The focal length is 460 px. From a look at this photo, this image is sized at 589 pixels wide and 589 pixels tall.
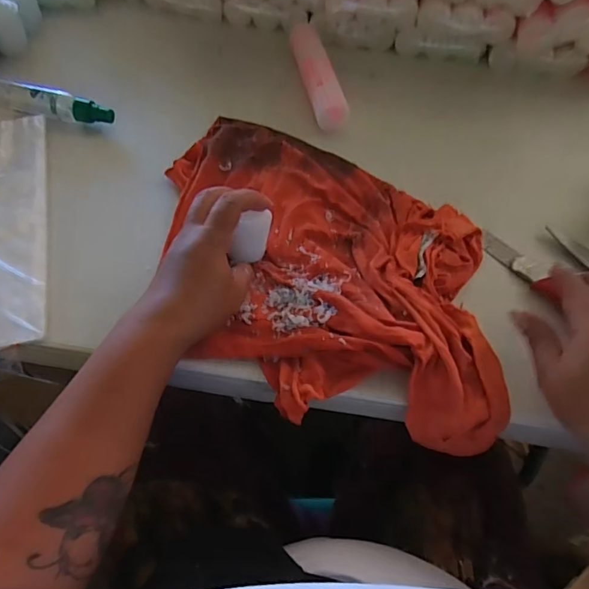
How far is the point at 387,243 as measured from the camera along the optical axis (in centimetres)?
42.0

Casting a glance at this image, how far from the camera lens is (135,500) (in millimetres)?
448

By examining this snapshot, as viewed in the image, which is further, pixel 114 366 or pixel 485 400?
pixel 485 400

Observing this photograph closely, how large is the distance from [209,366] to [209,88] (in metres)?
0.35

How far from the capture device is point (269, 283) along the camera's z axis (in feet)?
1.31

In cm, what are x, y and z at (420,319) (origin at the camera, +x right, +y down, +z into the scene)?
(9.6, 2.0, 35.7)

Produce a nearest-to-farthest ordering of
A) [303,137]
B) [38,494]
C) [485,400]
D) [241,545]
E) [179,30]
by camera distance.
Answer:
[38,494], [485,400], [241,545], [303,137], [179,30]

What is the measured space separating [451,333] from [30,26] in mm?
583

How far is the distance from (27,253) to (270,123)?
0.903 ft

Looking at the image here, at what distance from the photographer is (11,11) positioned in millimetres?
529

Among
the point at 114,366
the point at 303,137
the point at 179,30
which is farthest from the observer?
the point at 179,30

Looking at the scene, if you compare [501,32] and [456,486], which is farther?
[501,32]

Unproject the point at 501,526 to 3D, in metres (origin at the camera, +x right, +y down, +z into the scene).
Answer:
(0.196, 0.220, 0.434)

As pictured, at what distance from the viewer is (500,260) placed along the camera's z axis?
427 millimetres

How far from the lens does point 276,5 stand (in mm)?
567

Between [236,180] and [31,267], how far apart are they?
201mm

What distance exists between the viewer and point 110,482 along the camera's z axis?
29.1cm

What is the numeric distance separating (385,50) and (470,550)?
549 mm

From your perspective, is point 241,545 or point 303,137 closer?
point 241,545

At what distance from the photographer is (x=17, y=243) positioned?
0.40 m

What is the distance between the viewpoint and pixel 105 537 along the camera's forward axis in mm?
290

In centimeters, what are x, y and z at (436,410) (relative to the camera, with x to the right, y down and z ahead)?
(10.4, 8.5, 33.7)

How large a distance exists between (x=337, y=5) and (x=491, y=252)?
329 mm
